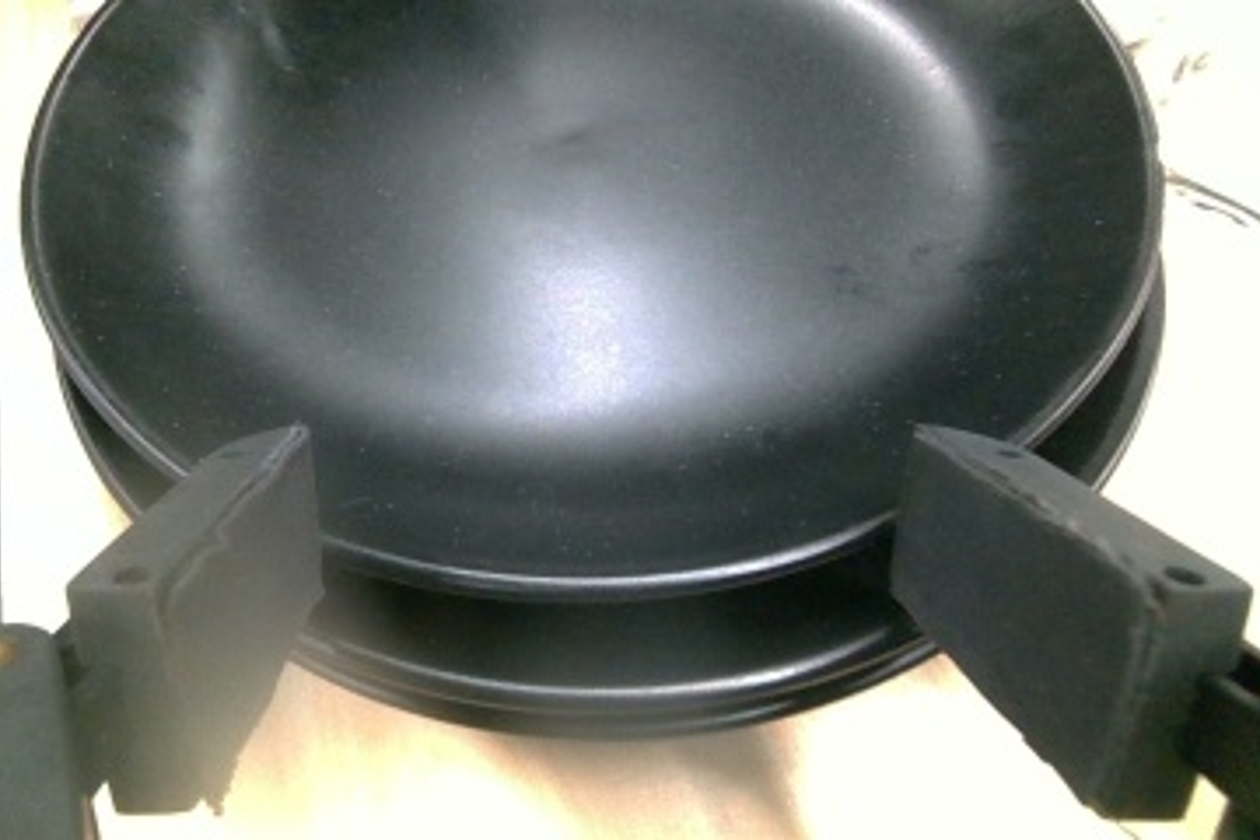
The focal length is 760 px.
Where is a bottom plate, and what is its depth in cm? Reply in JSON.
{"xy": [635, 670], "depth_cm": 10.6}
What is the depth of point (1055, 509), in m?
0.072
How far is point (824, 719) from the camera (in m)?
0.133
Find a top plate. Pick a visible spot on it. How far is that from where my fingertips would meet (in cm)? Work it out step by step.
Where the fingertips would meet: at (597, 462), depth ≈ 11.2 cm
Top plate: at (607, 250), depth ≈ 16.9 cm
Ahead = object depth − fingertip depth = 16.9 − 11.2 = 5.7 cm
Right of the fingertips ≈ 0.7 cm
Down from the fingertips ≈ -4.4 cm
Distance = √(ahead² + right² + down²) = √(5.7² + 0.7² + (-4.4)²) = 7.2 cm
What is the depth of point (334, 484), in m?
0.130
